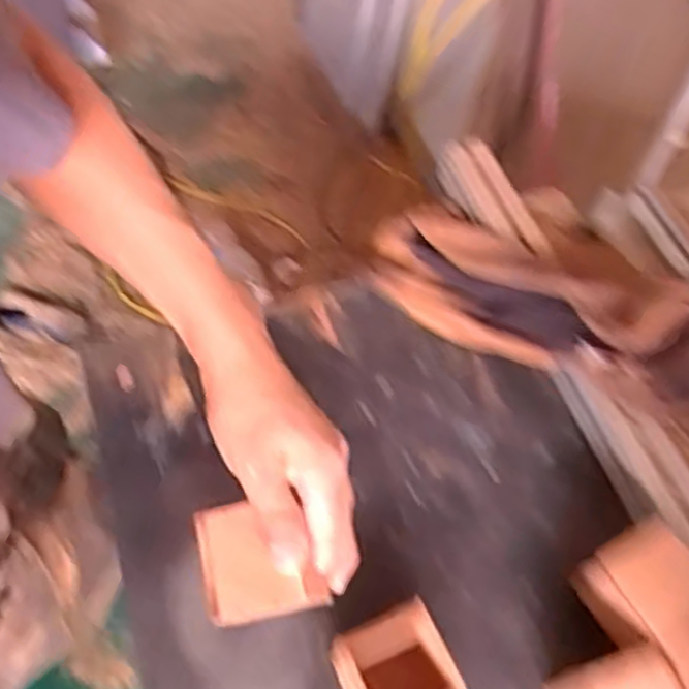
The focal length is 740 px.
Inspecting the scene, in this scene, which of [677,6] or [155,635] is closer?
[155,635]

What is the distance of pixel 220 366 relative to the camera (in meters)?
0.43

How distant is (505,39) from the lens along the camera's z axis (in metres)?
1.37

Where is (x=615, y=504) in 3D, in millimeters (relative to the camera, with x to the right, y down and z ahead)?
(213, 126, 581)

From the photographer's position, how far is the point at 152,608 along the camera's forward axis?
51.6 centimetres

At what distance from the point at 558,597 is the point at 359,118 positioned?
1.60 metres

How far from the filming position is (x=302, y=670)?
1.649 ft

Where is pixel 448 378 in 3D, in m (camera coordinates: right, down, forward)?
(0.090, 0.029, 0.638)

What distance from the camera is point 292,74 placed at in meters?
2.04

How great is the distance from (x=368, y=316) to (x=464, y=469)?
6.46 inches

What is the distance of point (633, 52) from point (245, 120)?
3.705 feet

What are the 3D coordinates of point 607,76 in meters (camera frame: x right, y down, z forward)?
(0.415, -0.421, 1.171)

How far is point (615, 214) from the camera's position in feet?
2.36

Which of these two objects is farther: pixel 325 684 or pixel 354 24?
pixel 354 24

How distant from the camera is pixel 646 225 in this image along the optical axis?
70.7cm

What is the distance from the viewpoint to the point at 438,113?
5.432 ft

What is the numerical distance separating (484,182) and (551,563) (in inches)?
14.01

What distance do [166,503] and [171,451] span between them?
4.3 cm

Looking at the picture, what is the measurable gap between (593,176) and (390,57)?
2.339 ft

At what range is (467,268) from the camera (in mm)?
678

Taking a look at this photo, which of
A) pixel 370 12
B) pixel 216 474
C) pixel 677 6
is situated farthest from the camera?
pixel 370 12

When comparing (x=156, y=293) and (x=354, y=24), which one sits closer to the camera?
(x=156, y=293)

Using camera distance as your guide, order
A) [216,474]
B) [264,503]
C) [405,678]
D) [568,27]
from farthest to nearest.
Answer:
[568,27], [216,474], [405,678], [264,503]
